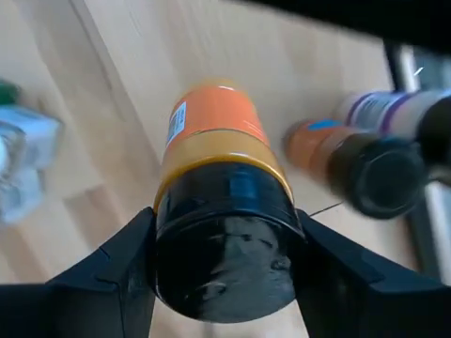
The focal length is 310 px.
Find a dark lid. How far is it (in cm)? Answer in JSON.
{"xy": [377, 169], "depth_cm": 14.8}
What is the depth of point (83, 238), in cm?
31.4
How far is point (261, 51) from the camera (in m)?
0.232
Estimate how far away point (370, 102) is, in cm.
20.7
